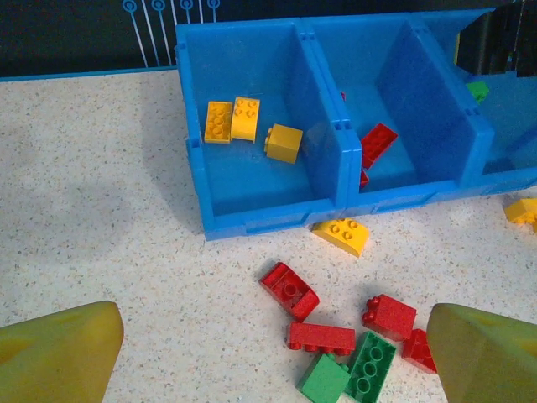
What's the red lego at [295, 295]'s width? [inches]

About 1.3 inches.

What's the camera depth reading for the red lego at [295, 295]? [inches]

About 13.7 inches.

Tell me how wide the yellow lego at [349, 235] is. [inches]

About 1.4 inches.

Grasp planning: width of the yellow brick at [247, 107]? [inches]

About 1.2 inches.

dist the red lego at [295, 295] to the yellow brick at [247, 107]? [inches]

About 9.5 inches.

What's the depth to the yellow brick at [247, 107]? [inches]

About 16.6 inches.

